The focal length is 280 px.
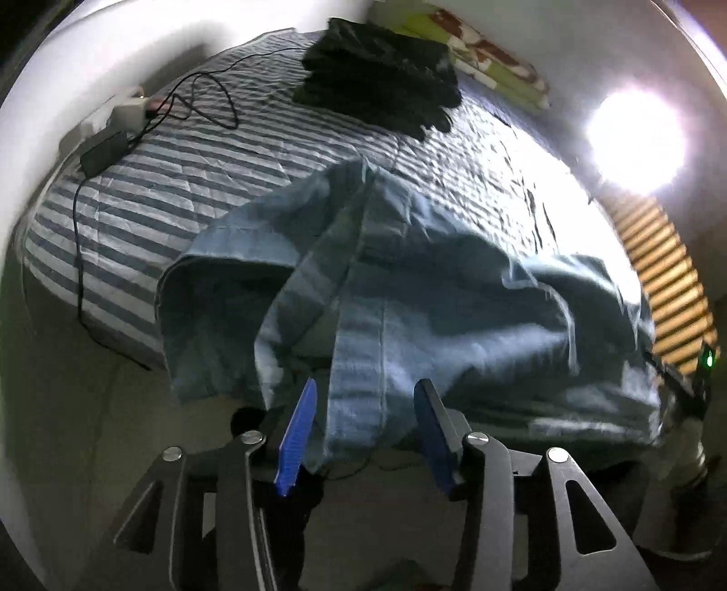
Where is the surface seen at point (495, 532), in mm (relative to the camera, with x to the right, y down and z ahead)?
(27, 46, 39)

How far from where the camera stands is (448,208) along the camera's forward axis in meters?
0.345

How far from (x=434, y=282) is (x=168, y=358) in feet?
0.683

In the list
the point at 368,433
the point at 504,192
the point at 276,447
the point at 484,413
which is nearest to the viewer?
the point at 276,447

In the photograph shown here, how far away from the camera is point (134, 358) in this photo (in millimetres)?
163

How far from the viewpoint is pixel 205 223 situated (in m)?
0.227

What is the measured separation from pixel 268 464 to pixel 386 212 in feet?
0.593

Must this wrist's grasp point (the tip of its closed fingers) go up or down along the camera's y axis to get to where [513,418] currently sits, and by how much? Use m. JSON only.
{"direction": "down", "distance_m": 0.060}

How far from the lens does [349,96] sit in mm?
344

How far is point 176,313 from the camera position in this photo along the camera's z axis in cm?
16.9

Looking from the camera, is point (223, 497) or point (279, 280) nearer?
point (223, 497)

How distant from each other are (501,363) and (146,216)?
13.82 inches

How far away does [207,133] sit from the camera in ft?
0.893

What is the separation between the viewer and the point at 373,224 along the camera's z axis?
0.646ft

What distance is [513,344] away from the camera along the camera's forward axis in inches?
7.93

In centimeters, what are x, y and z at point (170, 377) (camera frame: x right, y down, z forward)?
(-13.8, 4.9, 16.0)

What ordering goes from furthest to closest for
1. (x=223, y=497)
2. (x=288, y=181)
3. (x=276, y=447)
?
1. (x=288, y=181)
2. (x=276, y=447)
3. (x=223, y=497)

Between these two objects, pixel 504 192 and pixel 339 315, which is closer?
pixel 339 315

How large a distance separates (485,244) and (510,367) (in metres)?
0.101

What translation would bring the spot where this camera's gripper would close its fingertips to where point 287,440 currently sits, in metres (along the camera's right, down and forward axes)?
(-0.022, 0.004, -0.056)

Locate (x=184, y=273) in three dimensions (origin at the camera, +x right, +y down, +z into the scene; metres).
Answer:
(-0.125, -0.024, 0.166)

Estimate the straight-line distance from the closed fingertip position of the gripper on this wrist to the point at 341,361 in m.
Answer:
0.036

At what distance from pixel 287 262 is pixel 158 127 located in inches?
13.17

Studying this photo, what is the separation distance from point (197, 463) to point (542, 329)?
0.260 metres

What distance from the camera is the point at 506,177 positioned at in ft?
1.545

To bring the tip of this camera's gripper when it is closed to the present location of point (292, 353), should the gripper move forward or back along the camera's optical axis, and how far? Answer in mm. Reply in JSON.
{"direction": "forward", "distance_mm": 54}

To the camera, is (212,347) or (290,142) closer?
(212,347)
